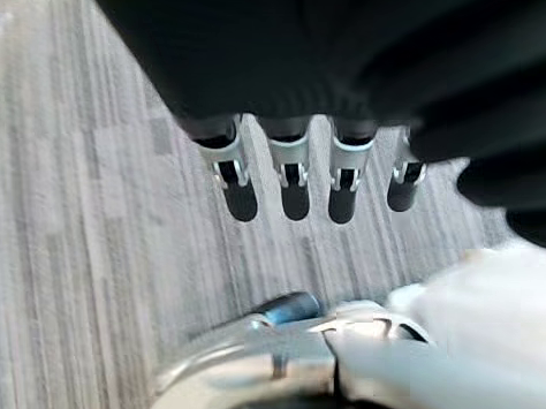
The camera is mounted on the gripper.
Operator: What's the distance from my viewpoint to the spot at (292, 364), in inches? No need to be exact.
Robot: 7 in.
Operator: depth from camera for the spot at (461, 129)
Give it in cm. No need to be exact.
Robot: 6 cm.
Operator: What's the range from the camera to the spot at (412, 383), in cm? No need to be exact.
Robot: 15 cm.
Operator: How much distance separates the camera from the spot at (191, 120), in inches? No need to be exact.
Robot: 4 in.
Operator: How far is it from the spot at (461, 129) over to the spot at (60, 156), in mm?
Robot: 763 mm.
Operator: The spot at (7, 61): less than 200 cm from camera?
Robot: Yep.
